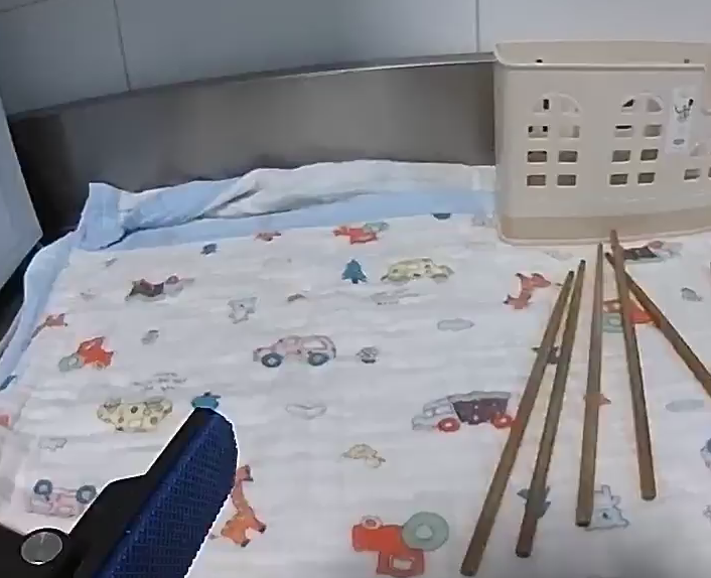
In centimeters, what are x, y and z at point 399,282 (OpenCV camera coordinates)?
(3.1, -0.5, 43.7)

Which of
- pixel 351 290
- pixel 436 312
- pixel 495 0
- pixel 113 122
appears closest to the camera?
pixel 436 312

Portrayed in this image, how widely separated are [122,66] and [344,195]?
251mm

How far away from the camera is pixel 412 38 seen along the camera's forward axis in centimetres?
51.2

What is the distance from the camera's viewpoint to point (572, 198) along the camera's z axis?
0.43m

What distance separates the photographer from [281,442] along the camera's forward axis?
0.33 meters

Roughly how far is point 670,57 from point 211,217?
41.4cm

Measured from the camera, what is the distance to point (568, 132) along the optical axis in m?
0.40

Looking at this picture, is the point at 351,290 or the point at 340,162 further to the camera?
the point at 340,162

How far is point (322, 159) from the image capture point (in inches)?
21.65

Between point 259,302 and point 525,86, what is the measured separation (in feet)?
0.78

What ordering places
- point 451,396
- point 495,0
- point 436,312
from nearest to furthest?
point 451,396
point 436,312
point 495,0

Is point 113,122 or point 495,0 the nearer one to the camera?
point 495,0

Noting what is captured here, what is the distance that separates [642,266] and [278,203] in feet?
1.00

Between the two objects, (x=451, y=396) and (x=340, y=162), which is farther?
(x=340, y=162)

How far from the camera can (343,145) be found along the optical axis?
542mm

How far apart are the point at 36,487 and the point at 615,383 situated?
34.2 cm

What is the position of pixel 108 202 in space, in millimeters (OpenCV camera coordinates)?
(-239, -76, 557)

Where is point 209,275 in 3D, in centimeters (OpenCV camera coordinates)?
(-11.4, -0.9, 47.5)

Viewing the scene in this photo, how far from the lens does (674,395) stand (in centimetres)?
31.2

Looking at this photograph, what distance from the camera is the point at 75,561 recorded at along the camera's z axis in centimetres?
7.3

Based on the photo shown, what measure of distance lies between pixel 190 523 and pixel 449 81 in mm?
472

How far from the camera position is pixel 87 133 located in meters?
0.55
